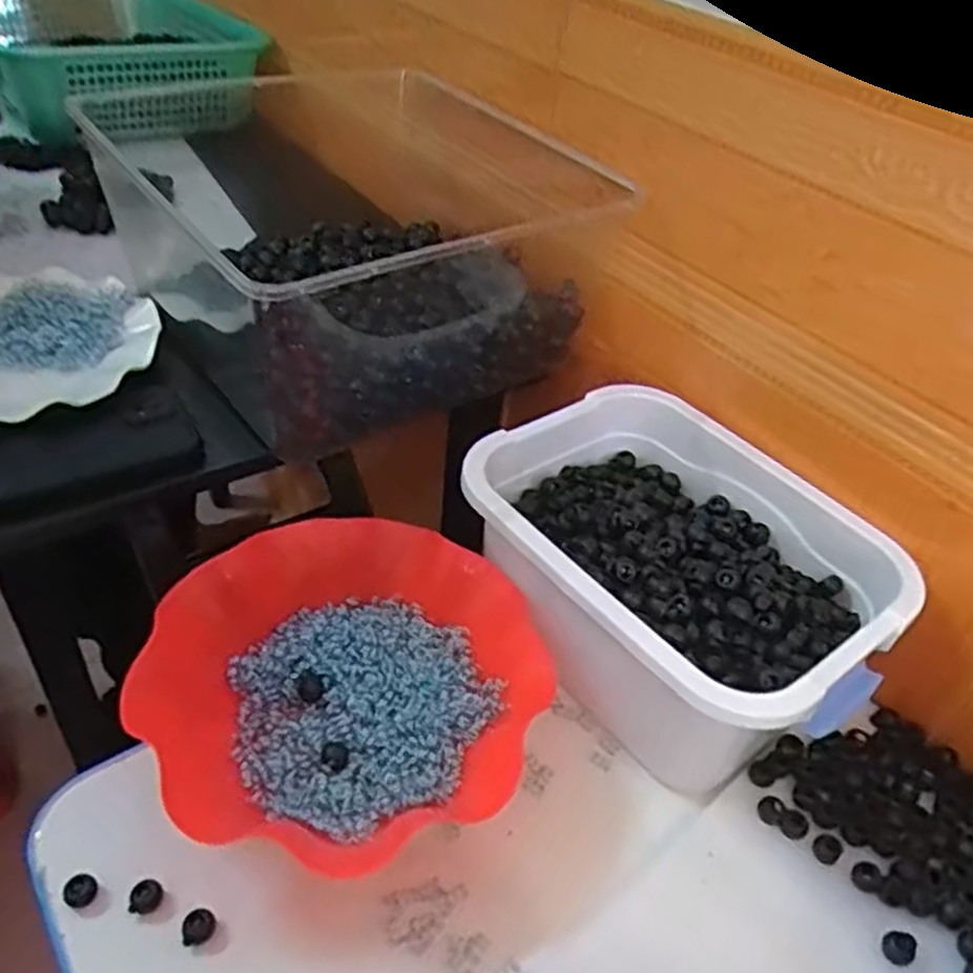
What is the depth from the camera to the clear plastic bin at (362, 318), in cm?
62.3
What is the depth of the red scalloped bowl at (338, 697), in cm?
48.6
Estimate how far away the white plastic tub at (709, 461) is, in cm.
53.1
